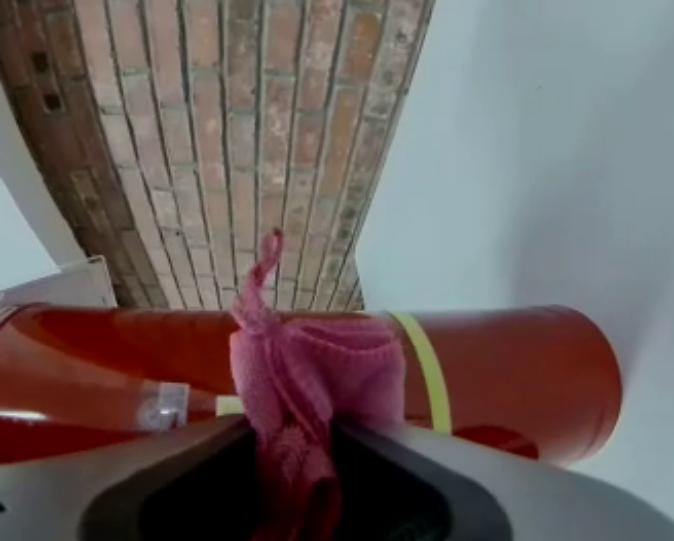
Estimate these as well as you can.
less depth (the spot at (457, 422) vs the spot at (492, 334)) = spot at (457, 422)
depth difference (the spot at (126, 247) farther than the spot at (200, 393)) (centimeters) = 57.2
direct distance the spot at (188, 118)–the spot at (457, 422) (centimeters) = 56.9
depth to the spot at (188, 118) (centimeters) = 47.0
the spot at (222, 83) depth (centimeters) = 43.5
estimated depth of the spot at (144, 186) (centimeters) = 56.2
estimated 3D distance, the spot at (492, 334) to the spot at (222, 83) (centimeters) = 50.8
